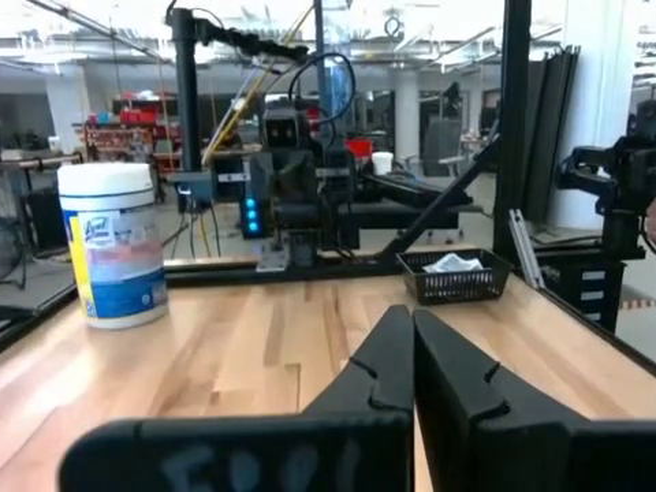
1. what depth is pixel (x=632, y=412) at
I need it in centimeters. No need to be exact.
Around 31 centimeters
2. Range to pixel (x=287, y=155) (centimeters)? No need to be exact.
Around 56 centimeters
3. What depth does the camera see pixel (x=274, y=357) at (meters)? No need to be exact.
Around 0.44 meters
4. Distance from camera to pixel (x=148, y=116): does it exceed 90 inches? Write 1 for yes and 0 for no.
1
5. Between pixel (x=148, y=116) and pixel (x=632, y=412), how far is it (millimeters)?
Around 3774 millimeters
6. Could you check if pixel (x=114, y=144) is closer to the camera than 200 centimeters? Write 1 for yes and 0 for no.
0
